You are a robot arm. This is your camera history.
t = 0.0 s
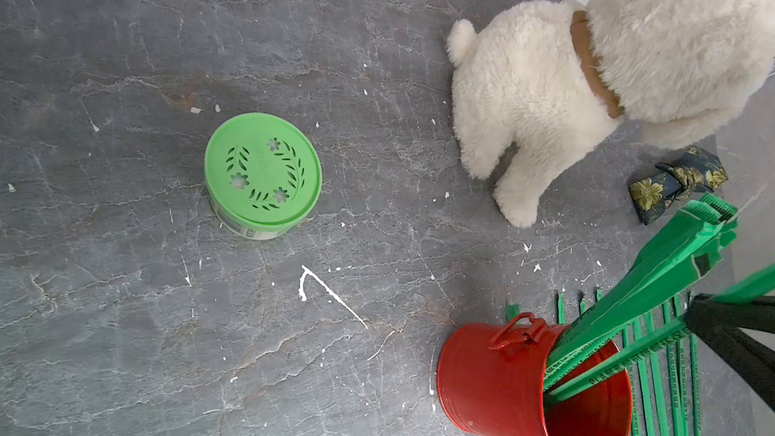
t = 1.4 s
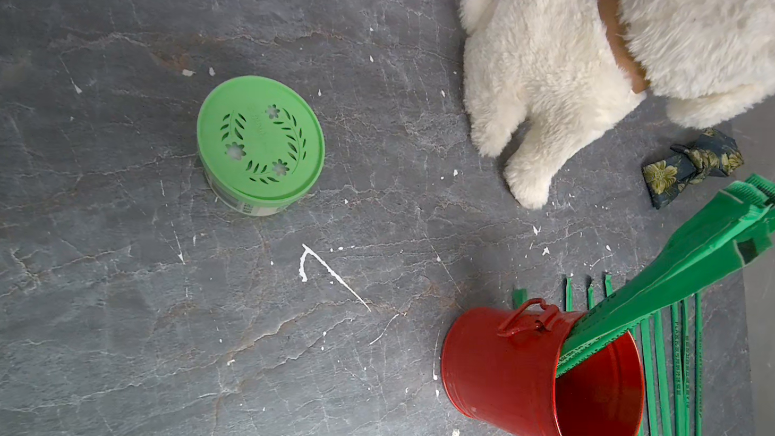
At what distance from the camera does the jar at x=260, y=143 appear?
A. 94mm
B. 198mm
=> B
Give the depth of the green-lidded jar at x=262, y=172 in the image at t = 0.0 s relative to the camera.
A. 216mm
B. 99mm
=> A
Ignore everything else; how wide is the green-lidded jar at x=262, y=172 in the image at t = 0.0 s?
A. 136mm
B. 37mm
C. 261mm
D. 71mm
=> D
